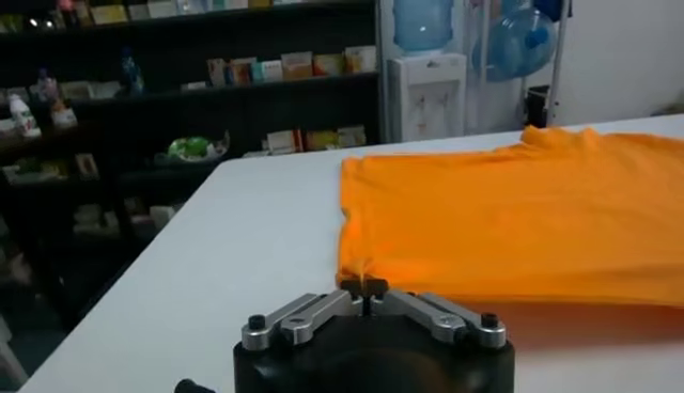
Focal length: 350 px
The orange shirt at (513, 214) appears at a camera distance of 1.3 feet.
Along the camera's viewing axis, the point at (170, 256) is 1.3 feet out.
The point at (254, 43) lies at roughly 5.8 feet from the camera.
The depth of the point at (173, 210) is 6.3 feet.
